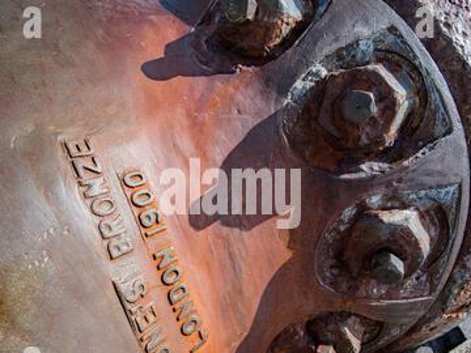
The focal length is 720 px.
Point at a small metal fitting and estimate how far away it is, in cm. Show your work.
Position in the image: (364, 109)
Edge pixels: (323, 127), (406, 89)
Size in the image = √((406 − 323)² + (127 − 89)²) = 91 px
Physical size ≈ 10.0 cm
Distance from the camera = focal length × physical size ÷ size in the image = 720 × 10.0 ÷ 91 = 79.1 cm
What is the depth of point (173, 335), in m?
0.730
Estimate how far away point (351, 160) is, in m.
0.833
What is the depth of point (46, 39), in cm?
73.0
